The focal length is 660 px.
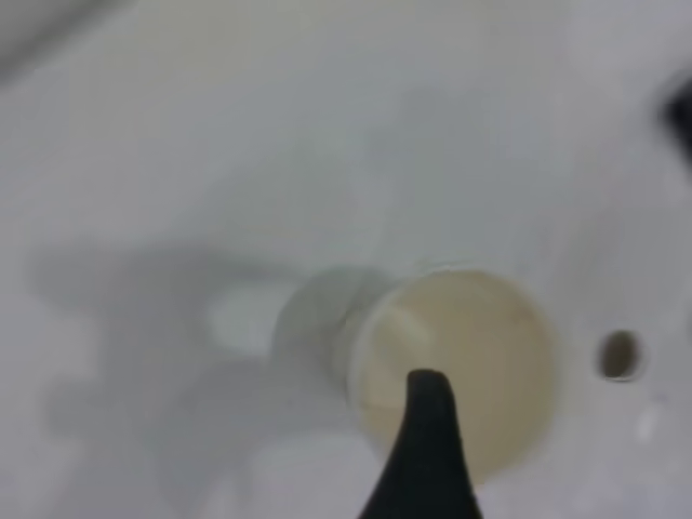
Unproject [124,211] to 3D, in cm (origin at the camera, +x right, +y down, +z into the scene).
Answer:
(-12.2, -3.0, 35.6)

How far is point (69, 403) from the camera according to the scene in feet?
1.148

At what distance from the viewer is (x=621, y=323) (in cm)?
41.8

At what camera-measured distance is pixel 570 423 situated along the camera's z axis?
0.409 metres

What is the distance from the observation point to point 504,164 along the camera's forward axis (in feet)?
1.330

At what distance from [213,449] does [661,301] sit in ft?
0.949

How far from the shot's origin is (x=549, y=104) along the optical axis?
1.355ft

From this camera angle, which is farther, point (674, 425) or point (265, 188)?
point (674, 425)

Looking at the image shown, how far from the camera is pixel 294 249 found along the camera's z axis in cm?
37.5

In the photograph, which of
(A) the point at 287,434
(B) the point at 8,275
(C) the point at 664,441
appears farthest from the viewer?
(C) the point at 664,441

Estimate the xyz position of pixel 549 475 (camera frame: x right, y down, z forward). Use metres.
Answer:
(0.119, 0.127, 0.406)

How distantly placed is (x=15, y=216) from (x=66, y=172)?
1.33 inches

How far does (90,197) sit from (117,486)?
15.4cm

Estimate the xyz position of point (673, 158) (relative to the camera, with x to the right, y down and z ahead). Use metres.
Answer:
(0.205, -0.070, 0.430)

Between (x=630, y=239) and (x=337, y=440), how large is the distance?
0.728ft

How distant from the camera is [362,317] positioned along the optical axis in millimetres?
382

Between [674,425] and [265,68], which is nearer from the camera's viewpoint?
[265,68]

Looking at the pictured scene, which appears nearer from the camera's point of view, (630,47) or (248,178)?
(248,178)

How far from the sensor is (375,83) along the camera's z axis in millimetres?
389

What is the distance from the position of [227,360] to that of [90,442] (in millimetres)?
82

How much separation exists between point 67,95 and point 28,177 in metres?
0.048

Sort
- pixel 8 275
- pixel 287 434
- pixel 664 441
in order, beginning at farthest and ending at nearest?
pixel 664 441
pixel 287 434
pixel 8 275

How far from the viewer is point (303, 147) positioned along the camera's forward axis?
0.379 meters
